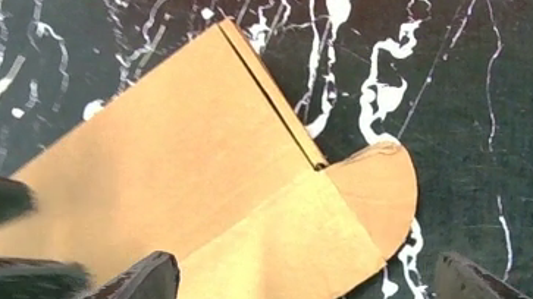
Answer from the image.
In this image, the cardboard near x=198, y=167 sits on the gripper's left.
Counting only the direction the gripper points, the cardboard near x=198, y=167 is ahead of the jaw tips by 9.5 cm.
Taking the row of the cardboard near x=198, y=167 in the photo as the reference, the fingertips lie below it.
